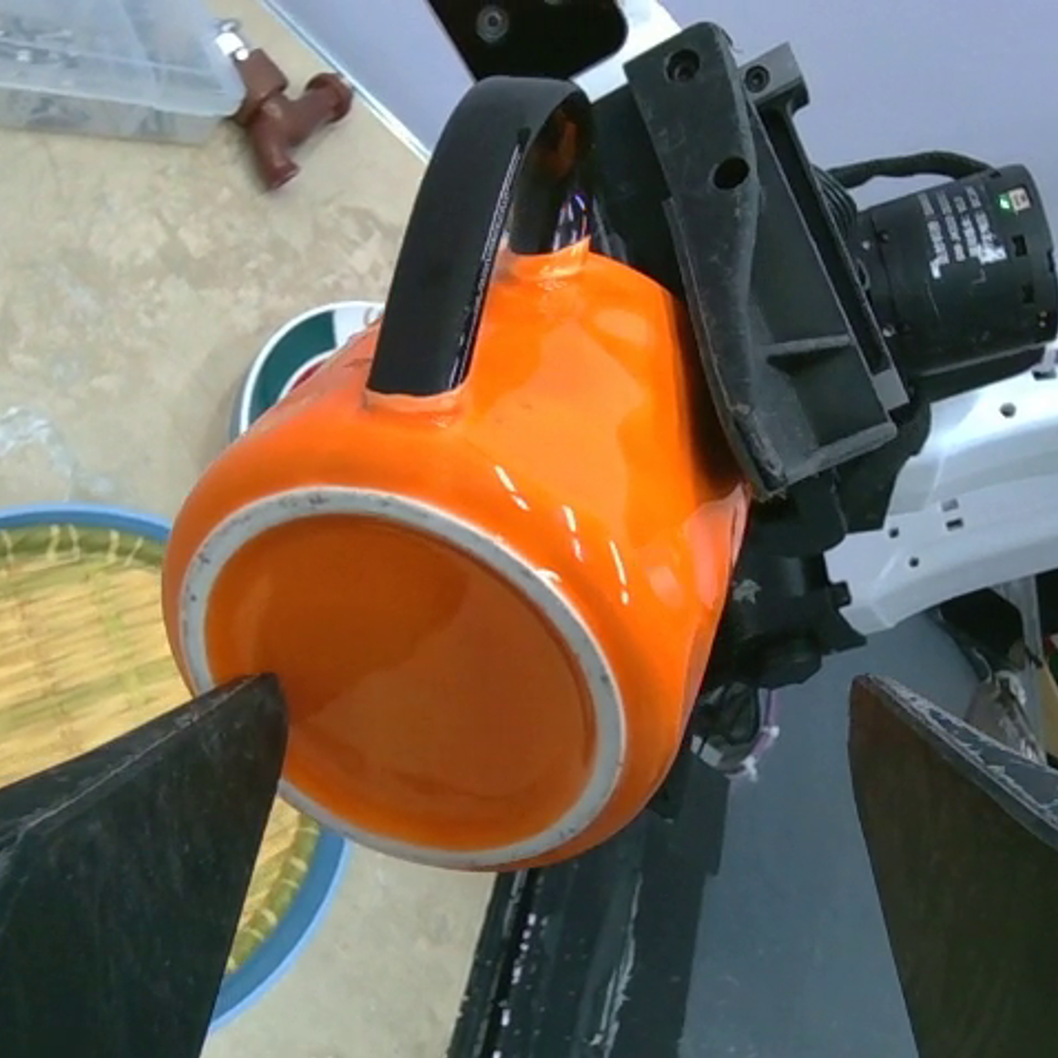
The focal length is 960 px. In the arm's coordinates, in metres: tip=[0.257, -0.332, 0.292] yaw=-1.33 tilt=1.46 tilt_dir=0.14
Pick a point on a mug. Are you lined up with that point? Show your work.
Mug: pixel (457, 541)
Going straight down, the gripper lands at: (563, 693)
Offset right in the image ≈ -0.034 m
Offset up in the image ≈ 0.003 m
Image right, in the arm's axes = (cos(yaw), sin(yaw)) = (cos(-1.33), sin(-1.33)) = (0.238, -0.971)
Image up, in the arm's axes = (-sin(yaw), cos(yaw)) = (0.971, 0.238)
Move = offset right × image right + offset up × image up = -0.034 × (0.238, -0.971) + 0.003 × (0.971, 0.238) = (-0.005, 0.034) m
Target = tip + move = (0.257, -0.332) + (-0.005, 0.034) = (0.252, -0.298) m
Distance to move = √((-0.005)² + 0.034²) = 0.034 m
Lined up (within 0.02 m)? 0.034 ≥ 0.02, so no
